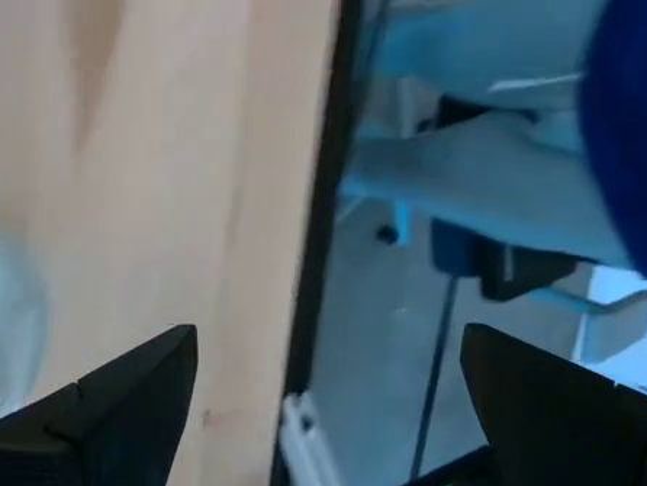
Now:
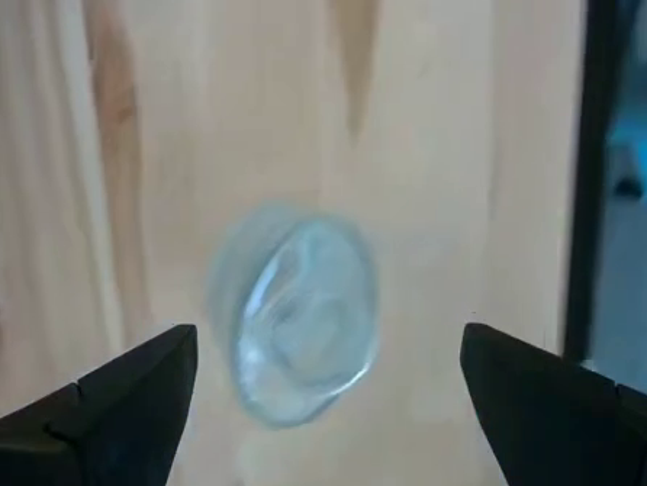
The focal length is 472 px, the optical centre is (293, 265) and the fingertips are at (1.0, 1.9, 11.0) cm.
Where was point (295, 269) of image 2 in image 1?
out of view
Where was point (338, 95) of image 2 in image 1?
[65, 97]
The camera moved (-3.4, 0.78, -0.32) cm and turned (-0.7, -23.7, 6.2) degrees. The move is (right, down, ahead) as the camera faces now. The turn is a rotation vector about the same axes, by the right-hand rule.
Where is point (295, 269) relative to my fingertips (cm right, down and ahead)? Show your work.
In image 1: out of view, so can't triangulate
Depth: about 13.8 cm
Right of the camera = (x - centre x) * depth / focal length = (295 - 293) * 13.8 / 472 = 0.1 cm
Down from the camera = (y - centre y) * depth / focal length = (269 - 265) * 13.8 / 472 = 0.1 cm
Offset = (right, down, depth) - fingertips = (0.1, 0.1, 13.8) - (1.0, 1.9, 11.0) = (-0.9, -1.8, 2.8) cm
If I closed now, would that point be between the fingertips? no
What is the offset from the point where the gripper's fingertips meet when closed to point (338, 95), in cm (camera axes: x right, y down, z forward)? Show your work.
In image 1: (65, 97)
Lens distortion: small
With the camera's turn undone = (65, 97) rotated by (0.7, 23.7, -6.2) degrees = (260, 122)
Disparity in x = 260 - 338 = -78 px
Pixels from centre = 260 - 293 = -33 px
Depth = (focal length * move right - pixels from centre * move ahead) / disparity = (472 * (-3.4) - (-33) * (-0.32)) / (-78) = (-1604.8 - 10.56) / (-78) = -1615.36 / (-78) = 20.7 cm
Right of the camera = (x - centre x) * depth / focal length = (338 - 293) * 20.7 / 472 = 2.0 cm
Down from the camera = (y - centre y) * depth / focal length = (95 - 265) * 20.7 / 472 = -7.5 cm
Offset = (right, down, depth) - fingertips = (2.0, -7.5, 20.7) - (1.0, 1.9, 11.0) = (1.0, -9.4, 9.7) cm
If I closed now, would that point be between the fingertips? no
